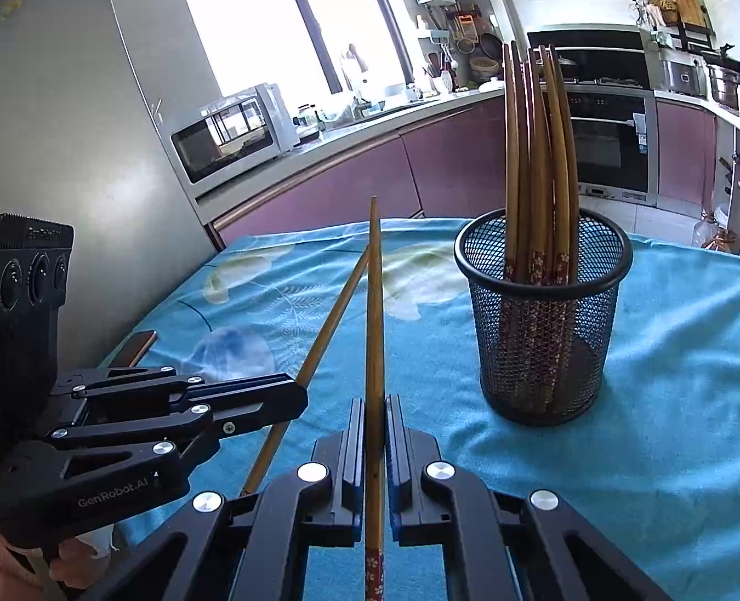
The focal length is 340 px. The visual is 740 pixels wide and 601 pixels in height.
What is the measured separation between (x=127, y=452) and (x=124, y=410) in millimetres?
57

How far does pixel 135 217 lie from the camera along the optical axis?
0.494 metres

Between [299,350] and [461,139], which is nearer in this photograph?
[299,350]

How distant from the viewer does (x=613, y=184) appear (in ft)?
5.617

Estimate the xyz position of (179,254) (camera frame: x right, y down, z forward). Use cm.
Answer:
(-36.9, -9.5, 57.6)

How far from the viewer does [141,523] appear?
0.565ft

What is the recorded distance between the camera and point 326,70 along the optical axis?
1.543m

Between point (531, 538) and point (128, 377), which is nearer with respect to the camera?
point (531, 538)

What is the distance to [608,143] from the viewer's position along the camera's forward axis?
61.62 inches

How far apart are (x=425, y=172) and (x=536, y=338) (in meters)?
1.211

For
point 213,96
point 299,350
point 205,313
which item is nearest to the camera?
point 299,350

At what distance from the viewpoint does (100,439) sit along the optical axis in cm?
8.2

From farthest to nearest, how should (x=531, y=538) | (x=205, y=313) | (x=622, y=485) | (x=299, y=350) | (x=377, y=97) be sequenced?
(x=377, y=97)
(x=205, y=313)
(x=299, y=350)
(x=622, y=485)
(x=531, y=538)

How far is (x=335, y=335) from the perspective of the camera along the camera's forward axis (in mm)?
294

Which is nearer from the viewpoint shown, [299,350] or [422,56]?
[299,350]

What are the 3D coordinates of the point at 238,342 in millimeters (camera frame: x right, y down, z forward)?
(-139, 43, 336)

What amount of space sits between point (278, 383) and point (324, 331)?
0.038 m

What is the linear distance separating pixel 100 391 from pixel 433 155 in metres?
1.337

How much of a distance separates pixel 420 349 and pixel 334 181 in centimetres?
79.8

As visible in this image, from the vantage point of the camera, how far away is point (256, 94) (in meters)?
0.829

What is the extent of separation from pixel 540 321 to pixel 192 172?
3.201 feet

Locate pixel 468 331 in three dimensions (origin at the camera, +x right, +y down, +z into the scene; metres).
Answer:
(0.075, 0.023, 0.249)

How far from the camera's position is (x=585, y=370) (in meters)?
0.142
